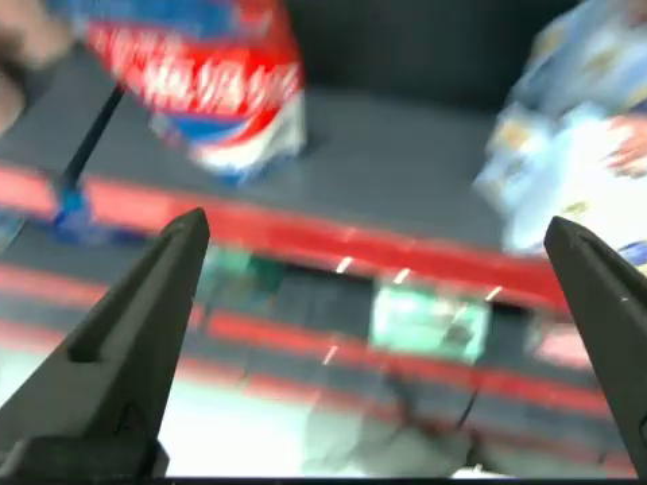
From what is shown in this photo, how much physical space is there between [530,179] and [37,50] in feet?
1.421

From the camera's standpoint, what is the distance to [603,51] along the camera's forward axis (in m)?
0.301

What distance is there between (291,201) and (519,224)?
172mm

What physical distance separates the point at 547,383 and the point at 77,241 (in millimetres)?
778

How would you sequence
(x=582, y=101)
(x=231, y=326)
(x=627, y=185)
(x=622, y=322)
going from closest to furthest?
(x=622, y=322) < (x=627, y=185) < (x=582, y=101) < (x=231, y=326)

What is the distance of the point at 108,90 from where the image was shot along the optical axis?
0.405 m

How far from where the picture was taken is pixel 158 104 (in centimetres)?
30.8

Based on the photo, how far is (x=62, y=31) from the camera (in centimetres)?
41.5

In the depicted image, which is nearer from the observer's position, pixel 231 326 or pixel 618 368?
pixel 618 368

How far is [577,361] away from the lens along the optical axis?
0.650 m

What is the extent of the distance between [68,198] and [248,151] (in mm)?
171

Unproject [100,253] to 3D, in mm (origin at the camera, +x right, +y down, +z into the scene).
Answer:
(-363, 20, 749)

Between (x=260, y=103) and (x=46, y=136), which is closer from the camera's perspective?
(x=260, y=103)

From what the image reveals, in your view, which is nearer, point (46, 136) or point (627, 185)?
point (627, 185)

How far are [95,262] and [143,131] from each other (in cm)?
43.7

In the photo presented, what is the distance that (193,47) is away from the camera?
0.268m

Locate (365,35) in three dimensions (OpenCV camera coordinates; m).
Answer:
(0.041, -0.194, 0.422)

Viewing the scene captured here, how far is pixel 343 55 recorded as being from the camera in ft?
1.367

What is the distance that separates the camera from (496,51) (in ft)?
1.319

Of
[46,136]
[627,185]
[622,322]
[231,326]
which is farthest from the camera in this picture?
[231,326]

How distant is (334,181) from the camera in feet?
1.179

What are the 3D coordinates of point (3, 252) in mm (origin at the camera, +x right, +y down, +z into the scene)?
(-524, 17, 761)

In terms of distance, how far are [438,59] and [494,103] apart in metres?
0.067
